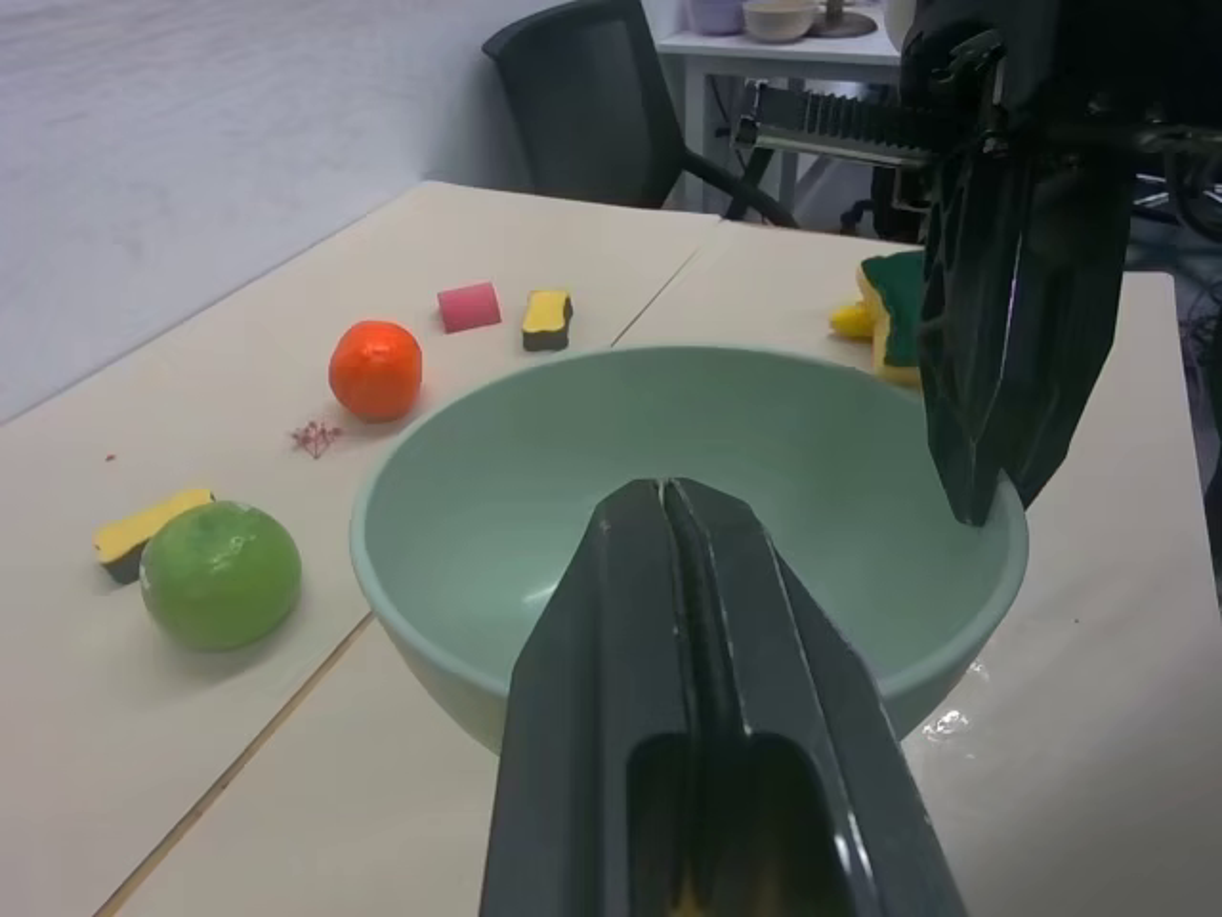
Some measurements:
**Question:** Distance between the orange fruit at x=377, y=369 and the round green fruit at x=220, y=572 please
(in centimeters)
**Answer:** ~19cm

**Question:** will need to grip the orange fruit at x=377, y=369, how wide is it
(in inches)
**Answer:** Somewhere near 2in.

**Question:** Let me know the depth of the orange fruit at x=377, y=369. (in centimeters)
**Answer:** 49cm, roughly.

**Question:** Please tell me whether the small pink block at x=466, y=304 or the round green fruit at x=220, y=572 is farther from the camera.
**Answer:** The small pink block lies farther out.

